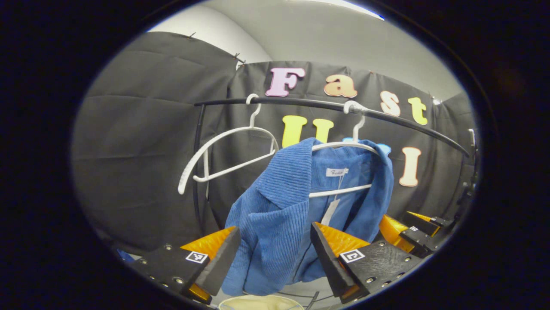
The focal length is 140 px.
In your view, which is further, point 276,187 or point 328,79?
point 328,79

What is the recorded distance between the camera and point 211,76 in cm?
87.8

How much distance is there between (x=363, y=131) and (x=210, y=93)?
3.882 ft

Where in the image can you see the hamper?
(258, 303)

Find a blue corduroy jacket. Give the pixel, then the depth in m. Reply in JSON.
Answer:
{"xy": [279, 215], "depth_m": 0.158}

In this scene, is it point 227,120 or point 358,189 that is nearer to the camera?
point 358,189

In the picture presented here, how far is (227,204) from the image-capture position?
3.159 feet

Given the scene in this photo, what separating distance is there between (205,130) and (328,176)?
0.975 metres

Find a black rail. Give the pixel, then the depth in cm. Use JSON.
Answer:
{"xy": [300, 102], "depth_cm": 27.0}

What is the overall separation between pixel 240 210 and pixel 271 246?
0.260 ft

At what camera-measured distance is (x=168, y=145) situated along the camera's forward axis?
27.56 inches

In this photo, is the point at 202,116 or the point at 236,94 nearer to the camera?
the point at 202,116

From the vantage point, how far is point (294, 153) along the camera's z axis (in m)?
0.184

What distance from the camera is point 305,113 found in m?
0.865

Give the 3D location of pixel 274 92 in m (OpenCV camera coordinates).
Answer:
(0.003, -0.551, 0.928)

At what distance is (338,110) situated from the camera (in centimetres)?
23.9

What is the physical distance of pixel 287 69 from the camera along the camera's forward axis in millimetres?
901

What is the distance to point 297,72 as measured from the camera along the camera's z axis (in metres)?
0.880

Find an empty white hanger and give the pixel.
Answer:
(227, 148)

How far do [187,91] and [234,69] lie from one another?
58.8cm

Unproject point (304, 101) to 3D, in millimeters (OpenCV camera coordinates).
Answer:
(64, -136, 268)
